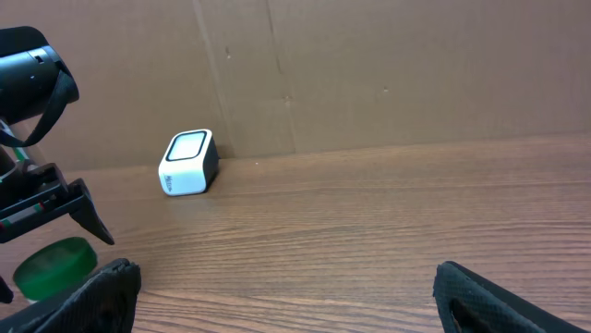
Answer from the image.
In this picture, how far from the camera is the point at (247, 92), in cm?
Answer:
Approx. 62.5 centimeters
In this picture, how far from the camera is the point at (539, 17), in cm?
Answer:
Approx. 46.2 centimeters
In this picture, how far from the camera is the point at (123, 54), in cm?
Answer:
Approx. 65.1 centimeters
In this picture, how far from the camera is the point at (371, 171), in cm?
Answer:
Approx. 52.7 centimeters
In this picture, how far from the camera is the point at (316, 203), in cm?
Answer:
Approx. 46.6 centimeters
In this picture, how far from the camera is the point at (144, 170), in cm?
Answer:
Approx. 73.0 centimeters
